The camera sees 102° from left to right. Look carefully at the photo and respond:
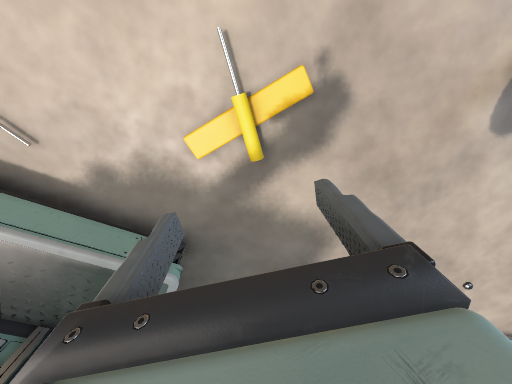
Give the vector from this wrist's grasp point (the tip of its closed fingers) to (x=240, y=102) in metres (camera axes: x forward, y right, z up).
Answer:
(0.256, -0.024, 0.189)

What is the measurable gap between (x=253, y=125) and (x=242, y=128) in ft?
0.078

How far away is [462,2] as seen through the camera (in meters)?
0.390

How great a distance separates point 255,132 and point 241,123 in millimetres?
35

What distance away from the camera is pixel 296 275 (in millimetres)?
60

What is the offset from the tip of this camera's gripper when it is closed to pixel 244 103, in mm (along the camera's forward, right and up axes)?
(258, -16, 188)

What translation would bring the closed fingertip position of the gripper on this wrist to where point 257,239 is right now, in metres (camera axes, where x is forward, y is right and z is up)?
(0.449, 0.011, -0.126)

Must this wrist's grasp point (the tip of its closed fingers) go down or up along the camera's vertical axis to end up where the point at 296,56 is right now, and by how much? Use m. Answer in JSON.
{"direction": "up", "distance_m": 0.285}

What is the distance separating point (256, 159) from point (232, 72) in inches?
6.89

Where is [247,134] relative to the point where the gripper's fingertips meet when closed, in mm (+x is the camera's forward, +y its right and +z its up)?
(283, -11, 133)

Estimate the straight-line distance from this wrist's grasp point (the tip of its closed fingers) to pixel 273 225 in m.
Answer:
0.442

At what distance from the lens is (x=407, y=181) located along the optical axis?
1.774 ft

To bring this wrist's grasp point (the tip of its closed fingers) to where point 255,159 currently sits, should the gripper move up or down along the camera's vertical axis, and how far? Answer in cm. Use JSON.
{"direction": "up", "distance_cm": 8.4}

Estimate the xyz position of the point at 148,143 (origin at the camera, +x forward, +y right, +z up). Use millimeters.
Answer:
(477, -248, 112)

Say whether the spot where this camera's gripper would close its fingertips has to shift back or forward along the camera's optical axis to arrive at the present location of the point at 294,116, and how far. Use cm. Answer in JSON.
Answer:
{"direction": "forward", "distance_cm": 31.2}

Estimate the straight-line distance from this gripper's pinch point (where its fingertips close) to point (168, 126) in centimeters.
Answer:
39.7

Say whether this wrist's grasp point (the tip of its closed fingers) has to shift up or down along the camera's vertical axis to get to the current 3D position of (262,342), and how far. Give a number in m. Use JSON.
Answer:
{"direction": "down", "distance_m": 0.023}

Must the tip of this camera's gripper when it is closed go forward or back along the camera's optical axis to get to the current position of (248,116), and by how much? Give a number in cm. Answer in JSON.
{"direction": "forward", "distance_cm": 26.9}

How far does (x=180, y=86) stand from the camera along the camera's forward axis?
431 millimetres

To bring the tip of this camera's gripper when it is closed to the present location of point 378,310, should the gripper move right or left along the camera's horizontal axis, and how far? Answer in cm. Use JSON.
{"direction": "right", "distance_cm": 3.5}
